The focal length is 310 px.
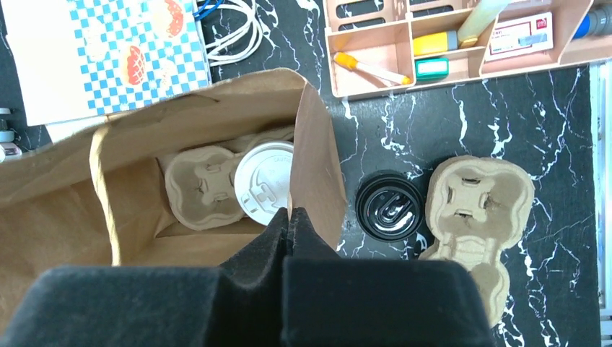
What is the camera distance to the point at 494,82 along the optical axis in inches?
15.09

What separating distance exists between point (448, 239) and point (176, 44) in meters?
0.415

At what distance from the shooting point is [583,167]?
387 mm

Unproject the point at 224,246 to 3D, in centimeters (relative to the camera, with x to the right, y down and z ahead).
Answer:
(-9.0, 7.7, 34.2)

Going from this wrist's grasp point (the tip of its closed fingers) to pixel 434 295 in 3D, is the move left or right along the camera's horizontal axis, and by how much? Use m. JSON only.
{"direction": "right", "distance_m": 0.021}

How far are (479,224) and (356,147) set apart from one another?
0.180m

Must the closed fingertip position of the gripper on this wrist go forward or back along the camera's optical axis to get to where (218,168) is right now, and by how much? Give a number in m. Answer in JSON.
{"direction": "forward", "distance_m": 0.225}

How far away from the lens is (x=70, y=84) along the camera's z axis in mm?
429

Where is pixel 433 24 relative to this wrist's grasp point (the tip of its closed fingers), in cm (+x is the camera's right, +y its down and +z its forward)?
(13.7, -17.2, 16.8)

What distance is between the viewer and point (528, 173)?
1.299ft

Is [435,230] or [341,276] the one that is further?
[435,230]

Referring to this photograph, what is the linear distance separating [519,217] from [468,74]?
0.173 m

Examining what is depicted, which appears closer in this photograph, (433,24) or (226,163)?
(433,24)

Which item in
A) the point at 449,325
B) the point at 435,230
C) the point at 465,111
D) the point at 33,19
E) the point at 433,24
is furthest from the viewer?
the point at 33,19

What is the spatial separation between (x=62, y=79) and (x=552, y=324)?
0.757m

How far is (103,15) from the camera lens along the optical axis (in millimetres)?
407

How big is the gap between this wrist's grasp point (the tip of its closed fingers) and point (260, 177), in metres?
0.162

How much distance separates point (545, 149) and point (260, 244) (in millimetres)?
433

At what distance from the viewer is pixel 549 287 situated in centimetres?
41.7

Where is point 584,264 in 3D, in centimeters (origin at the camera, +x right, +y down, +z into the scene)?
(36.5, 11.6, 40.6)

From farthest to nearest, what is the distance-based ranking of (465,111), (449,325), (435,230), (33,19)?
(33,19)
(465,111)
(435,230)
(449,325)

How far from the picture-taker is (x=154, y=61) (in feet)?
1.331

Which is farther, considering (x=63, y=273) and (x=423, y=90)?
(x=423, y=90)

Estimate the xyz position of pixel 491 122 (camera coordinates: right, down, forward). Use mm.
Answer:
(233, -68, 392)

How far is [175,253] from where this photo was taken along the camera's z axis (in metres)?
0.337

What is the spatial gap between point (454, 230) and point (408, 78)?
18.9 cm

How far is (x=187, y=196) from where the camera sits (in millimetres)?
373
